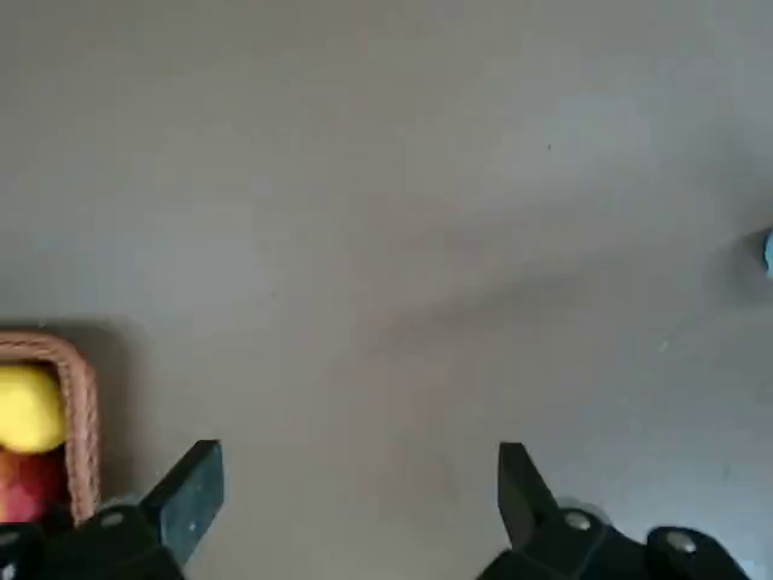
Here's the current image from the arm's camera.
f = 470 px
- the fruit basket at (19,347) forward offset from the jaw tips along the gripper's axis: 0.22 m
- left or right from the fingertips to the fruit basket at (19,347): Left
